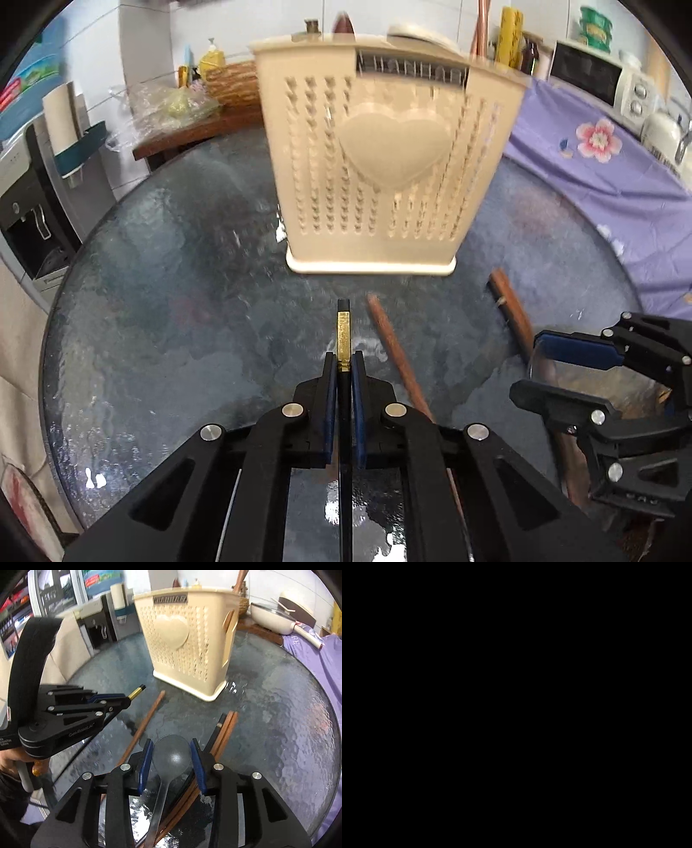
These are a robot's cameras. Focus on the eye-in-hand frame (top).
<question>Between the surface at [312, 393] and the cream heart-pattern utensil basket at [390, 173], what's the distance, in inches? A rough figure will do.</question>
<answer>I'd say 5 inches.</answer>
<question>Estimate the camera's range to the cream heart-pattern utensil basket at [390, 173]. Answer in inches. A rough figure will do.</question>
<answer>Roughly 5 inches.</answer>
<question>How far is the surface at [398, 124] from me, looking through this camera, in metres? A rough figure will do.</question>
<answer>0.11 metres.</answer>
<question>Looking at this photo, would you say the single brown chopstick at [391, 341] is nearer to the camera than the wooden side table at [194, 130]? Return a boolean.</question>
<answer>True</answer>
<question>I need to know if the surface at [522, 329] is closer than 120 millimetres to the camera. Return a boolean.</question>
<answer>False</answer>
